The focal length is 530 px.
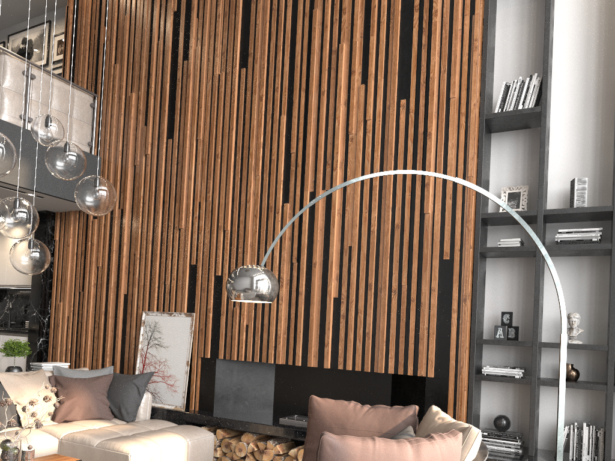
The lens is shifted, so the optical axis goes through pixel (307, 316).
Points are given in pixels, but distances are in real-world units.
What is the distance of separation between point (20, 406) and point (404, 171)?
379cm

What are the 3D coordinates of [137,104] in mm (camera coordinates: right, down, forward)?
(-1932, -2407, 5985)

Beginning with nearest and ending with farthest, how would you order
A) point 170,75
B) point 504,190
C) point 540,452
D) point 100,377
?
point 540,452, point 504,190, point 100,377, point 170,75

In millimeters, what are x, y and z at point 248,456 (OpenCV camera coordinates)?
(-545, 1296, 4847)

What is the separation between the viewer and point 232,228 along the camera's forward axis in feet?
17.3

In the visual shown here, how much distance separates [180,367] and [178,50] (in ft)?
11.3

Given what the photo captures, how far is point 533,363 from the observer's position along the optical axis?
404 cm

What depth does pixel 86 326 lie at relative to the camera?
622 centimetres

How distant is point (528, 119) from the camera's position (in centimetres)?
426

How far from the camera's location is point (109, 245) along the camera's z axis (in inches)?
240

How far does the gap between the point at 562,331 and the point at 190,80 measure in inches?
178

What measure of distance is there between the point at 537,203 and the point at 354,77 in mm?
1934

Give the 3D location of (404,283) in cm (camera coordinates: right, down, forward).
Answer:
(81, -27, 438)

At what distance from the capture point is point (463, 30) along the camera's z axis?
14.0ft

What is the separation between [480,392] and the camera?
453 cm

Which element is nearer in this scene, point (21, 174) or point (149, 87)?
point (21, 174)

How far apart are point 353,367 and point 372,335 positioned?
1.07 ft

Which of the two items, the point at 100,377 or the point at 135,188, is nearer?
the point at 100,377

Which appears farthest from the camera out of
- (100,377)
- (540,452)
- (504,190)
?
(100,377)

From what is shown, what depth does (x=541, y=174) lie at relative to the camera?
160 inches

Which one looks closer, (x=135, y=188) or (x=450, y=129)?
(x=450, y=129)

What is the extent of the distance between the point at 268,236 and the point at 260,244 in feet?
0.39

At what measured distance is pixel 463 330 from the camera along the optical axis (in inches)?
163
